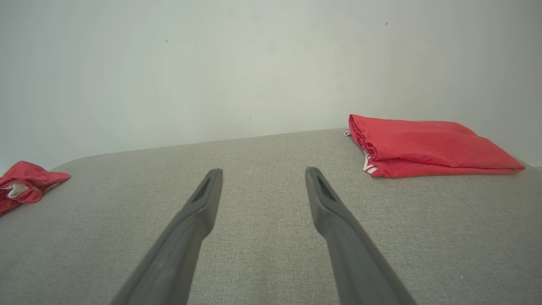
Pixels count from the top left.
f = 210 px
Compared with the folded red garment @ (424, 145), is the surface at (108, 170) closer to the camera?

No

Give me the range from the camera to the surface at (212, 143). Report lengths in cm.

49.3 cm

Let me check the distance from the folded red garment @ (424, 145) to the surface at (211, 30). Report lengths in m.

0.552 m

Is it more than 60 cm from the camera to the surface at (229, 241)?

No

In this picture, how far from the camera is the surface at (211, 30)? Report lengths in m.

0.531 m

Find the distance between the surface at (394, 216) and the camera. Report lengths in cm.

23.8 cm

